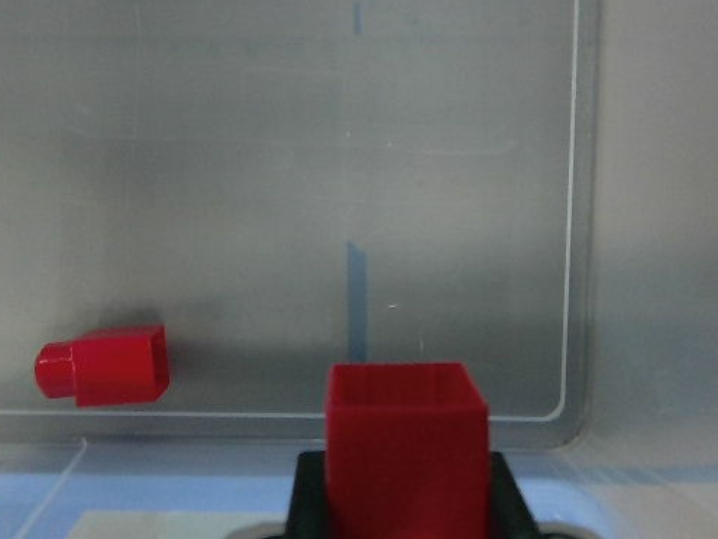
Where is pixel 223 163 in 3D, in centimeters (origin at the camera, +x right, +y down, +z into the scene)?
(-6.9, -5.4, 33.9)

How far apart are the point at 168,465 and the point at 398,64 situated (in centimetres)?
23.2

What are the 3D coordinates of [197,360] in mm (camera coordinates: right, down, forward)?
(-83, 46, 345)

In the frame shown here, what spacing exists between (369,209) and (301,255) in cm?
4.2

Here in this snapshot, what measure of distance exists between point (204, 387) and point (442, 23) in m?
0.223

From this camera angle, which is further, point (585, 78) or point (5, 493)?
point (585, 78)

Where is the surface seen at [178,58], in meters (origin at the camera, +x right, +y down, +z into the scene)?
(-0.091, -0.106, 0.334)

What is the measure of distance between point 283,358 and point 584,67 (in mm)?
218

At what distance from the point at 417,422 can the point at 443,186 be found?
229 millimetres

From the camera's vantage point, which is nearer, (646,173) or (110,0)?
(110,0)

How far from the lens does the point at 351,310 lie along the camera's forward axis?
1.142 feet

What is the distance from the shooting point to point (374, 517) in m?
0.133

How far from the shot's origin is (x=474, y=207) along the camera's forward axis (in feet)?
1.143

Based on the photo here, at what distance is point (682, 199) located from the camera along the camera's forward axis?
13.95 inches

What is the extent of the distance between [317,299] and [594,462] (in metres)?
0.172

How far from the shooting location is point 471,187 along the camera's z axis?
34.7 centimetres

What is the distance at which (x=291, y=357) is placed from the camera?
34.8 cm

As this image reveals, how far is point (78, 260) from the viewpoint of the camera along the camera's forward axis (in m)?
0.338

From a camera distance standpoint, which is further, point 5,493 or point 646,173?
point 646,173

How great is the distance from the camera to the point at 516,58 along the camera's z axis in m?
0.344

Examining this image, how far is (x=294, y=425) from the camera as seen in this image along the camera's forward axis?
351mm
